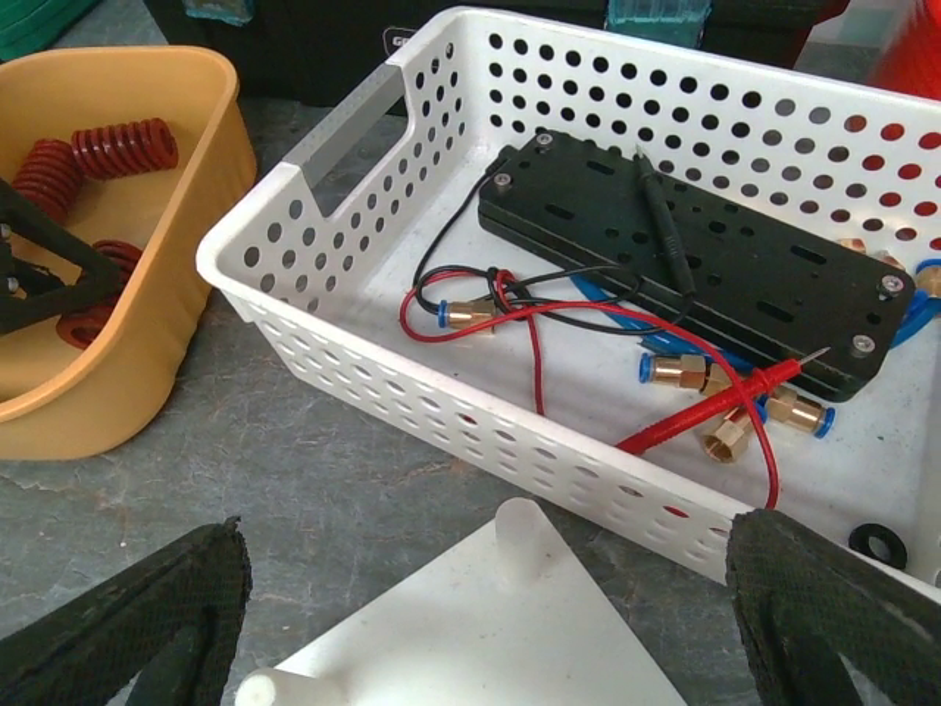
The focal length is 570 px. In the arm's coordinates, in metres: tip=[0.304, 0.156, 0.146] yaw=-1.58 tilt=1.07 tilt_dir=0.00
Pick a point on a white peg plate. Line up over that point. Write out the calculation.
White peg plate: at (485, 634)
Where the gripper would land: (486, 645)
Offset right in the picture ~ 0.000 m
Offset up in the picture ~ 0.003 m
Picture right, in the arm's axes = (cos(yaw), sin(yaw)) = (cos(-1.58), sin(-1.58)) = (-0.009, -1.000)
Picture up, in the arm's axes = (-sin(yaw), cos(yaw)) = (1.000, -0.009)
Move = offset right * picture right + offset up * picture up = 0.000 * (-0.009, -1.000) + 0.003 * (1.000, -0.009) = (0.003, 0.000) m
Goal = tip + move = (0.304, 0.156) + (0.003, 0.000) = (0.307, 0.156) m
Distance to move = sqrt(0.003**2 + 0.000**2) = 0.003 m
Lined up to begin with (within 0.02 m)? 0.003 < 0.02, so yes
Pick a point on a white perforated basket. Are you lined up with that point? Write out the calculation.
White perforated basket: at (340, 339)
Where the gripper would land: (486, 645)
Offset right in the picture ~ -0.045 m
Offset up in the picture ~ 0.081 m
Picture right, in the arm's axes = (cos(yaw), sin(yaw)) = (cos(-1.58), sin(-1.58)) = (-0.009, -1.000)
Picture up, in the arm's axes = (-sin(yaw), cos(yaw)) = (1.000, -0.009)
Move = offset right * picture right + offset up * picture up = -0.045 * (-0.009, -1.000) + 0.081 * (1.000, -0.009) = (0.081, 0.044) m
Goal = tip + move = (0.304, 0.156) + (0.081, 0.044) = (0.385, 0.200) m
Distance to move = sqrt(0.081**2 + 0.044**2) = 0.092 m
Lined up (within 0.02 m)? 0.092 >= 0.02, so no
